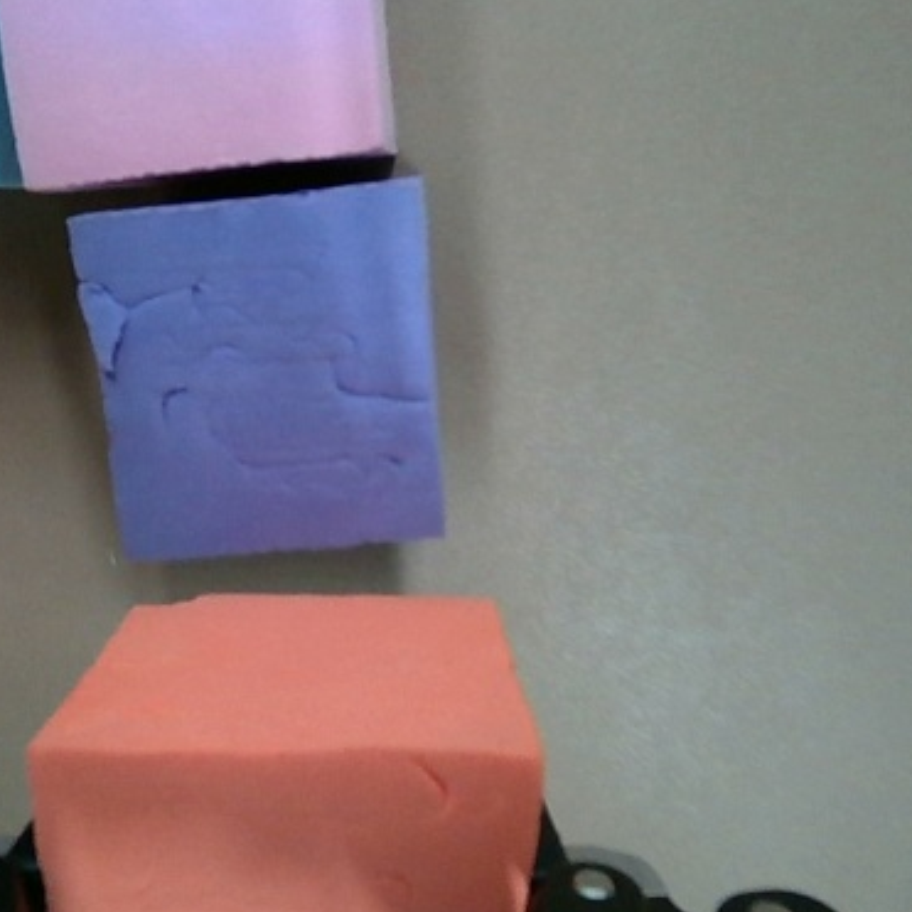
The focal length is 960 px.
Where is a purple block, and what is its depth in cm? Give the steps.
Position in the image: (256, 323)
Edges: (245, 201), (285, 550)
Size in pixels = sqrt((285 - 245)**2 + (550 - 201)**2) = 351 px
Actual size ~ 5.9 cm
Distance = focal length * actual size / size in pixels = 960 * 5.9 / 351 = 16.1 cm
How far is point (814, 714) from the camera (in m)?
0.236
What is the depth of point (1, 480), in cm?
23.0
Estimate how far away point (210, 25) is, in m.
0.144
